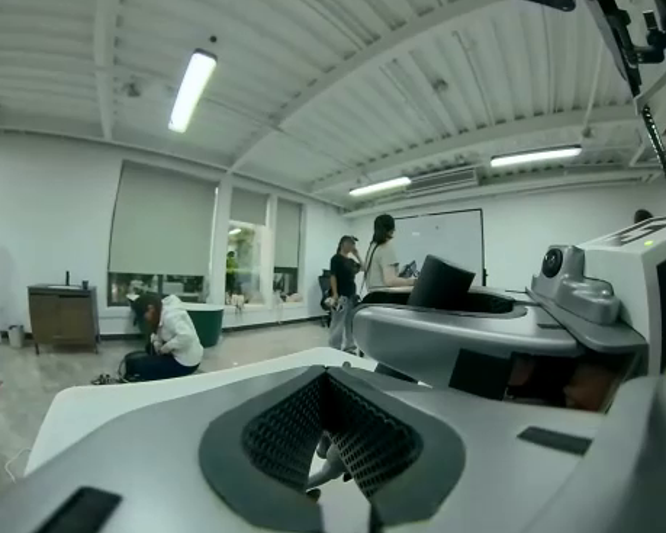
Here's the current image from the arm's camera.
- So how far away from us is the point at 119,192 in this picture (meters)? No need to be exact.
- 2.2 m from the camera.
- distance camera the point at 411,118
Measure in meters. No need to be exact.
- Depth: 2.2 m.
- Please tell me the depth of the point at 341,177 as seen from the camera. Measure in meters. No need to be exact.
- It's roughly 3.7 m from the lens.
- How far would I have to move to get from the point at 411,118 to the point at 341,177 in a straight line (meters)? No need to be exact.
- approx 1.7 m
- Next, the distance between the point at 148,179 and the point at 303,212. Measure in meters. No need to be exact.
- It's about 2.9 m.
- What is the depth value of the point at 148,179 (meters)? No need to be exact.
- Maybe 2.5 m.
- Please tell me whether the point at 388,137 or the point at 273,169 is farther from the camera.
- Probably the point at 273,169.
